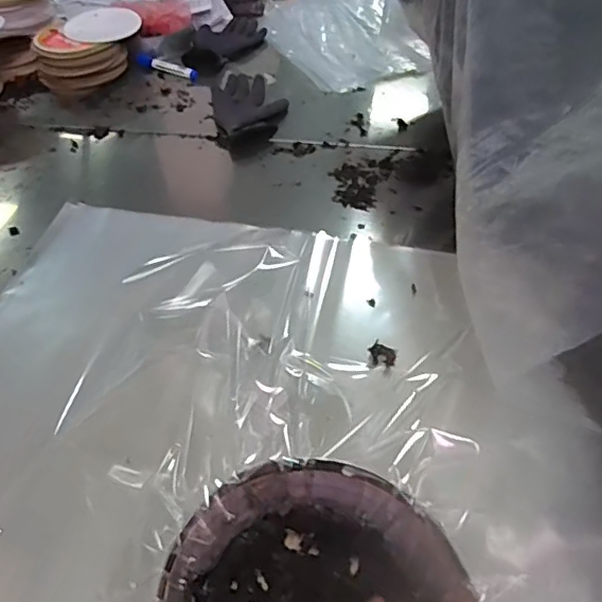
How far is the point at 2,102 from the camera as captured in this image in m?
0.937

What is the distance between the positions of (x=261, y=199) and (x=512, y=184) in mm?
393

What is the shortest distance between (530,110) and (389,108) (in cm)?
46.3

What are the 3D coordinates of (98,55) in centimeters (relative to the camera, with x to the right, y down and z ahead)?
(-35.3, -42.7, 96.1)

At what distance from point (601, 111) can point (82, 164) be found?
661 millimetres

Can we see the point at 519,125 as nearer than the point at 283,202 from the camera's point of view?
Yes

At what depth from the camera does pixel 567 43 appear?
0.491 m

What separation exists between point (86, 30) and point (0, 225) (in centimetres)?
45.9

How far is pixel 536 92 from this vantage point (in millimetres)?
500

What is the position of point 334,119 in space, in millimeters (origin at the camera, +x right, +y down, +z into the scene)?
(51, -286, 915)

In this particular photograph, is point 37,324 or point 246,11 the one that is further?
point 246,11

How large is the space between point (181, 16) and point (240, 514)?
93.3 cm

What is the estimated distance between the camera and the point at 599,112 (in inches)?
17.76

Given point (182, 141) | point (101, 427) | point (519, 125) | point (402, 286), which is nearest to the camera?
point (519, 125)

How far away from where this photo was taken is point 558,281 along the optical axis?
431mm

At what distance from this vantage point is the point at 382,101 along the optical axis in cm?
94.3

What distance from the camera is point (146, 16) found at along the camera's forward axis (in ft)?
3.286

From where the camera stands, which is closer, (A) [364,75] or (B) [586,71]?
(B) [586,71]

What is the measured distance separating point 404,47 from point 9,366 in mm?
878

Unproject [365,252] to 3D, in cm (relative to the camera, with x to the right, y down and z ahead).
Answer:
(7.5, -6.0, 72.3)

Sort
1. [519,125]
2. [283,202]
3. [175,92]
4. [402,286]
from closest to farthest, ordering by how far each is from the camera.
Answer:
[519,125], [402,286], [283,202], [175,92]

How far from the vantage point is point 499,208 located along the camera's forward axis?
18.64 inches

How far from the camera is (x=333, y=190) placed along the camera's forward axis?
79.8 centimetres
